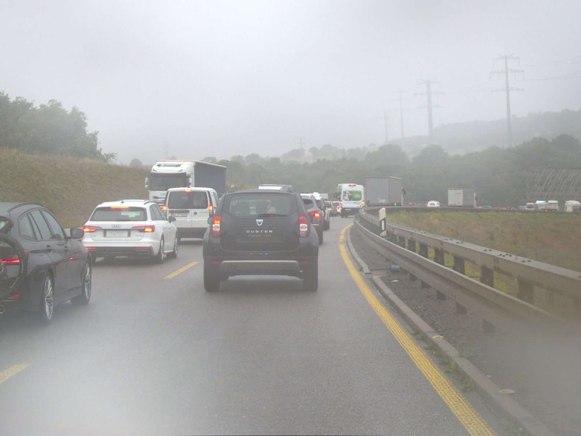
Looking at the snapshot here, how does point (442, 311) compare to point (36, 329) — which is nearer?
point (36, 329)

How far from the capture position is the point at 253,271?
61.1 feet

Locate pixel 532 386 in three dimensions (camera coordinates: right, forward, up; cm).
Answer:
(183, 940, -126)

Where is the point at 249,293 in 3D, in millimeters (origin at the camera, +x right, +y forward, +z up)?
(-622, 18739, -1125)

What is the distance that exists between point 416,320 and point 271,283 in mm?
4233

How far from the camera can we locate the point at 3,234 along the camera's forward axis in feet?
41.7

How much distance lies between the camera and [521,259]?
448 inches

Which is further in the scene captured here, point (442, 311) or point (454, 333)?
point (442, 311)

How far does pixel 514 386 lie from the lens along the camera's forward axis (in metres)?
9.43

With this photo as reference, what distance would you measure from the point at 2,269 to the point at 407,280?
378 inches

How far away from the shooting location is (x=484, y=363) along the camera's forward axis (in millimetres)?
10535

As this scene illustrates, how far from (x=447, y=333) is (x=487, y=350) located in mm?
1569

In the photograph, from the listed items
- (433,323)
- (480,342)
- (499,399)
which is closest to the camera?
(499,399)

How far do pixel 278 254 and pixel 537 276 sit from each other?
855 cm

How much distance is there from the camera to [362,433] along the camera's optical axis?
806 cm

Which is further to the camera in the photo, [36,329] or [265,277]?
[265,277]

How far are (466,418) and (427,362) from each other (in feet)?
8.87

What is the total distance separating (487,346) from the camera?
11.6m

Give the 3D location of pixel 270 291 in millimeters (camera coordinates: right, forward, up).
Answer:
(-299, 18699, -1097)

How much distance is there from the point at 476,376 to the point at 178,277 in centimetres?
1357

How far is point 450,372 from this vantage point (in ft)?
35.6

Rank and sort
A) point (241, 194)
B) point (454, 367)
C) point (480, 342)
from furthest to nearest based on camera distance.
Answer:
point (241, 194)
point (480, 342)
point (454, 367)

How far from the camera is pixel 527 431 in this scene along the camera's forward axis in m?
7.47
